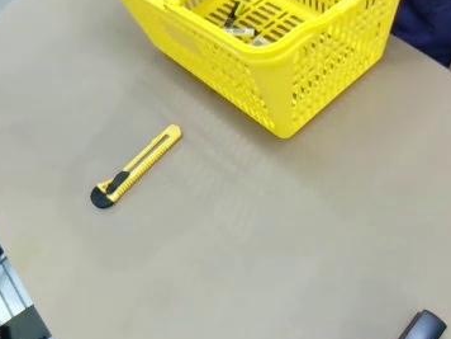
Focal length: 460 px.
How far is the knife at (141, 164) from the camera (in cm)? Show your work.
True size ≈ 14.4 cm
Opposite edges: (93, 204), (182, 132)
Size in the image = √((182 − 93)² + (204 − 132)²) = 114 px
Depth = focal length × true size ÷ size in the image = 460 × 14.4 ÷ 114 = 58.1 cm
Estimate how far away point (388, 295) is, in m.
0.454
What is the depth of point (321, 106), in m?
0.534
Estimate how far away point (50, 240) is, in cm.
56.3
